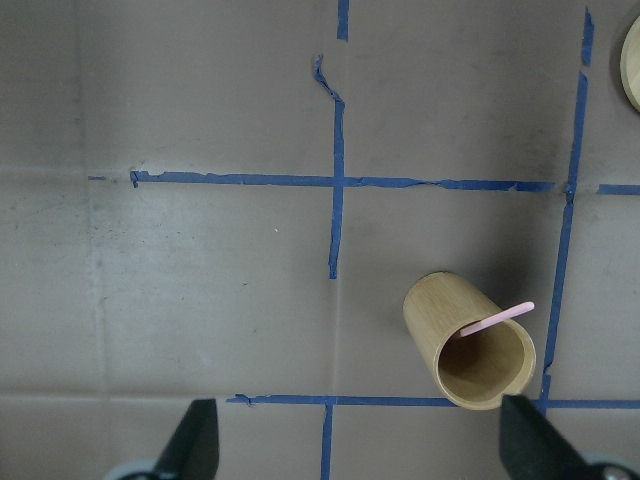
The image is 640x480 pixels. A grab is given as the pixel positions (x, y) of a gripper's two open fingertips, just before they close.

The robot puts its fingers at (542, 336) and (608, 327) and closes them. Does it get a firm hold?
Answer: No

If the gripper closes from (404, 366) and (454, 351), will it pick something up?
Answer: Yes

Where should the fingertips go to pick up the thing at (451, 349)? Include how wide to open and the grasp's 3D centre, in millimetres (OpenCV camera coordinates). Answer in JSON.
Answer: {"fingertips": [[489, 292], [505, 391]], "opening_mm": 90, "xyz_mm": [144, 89, 387]}

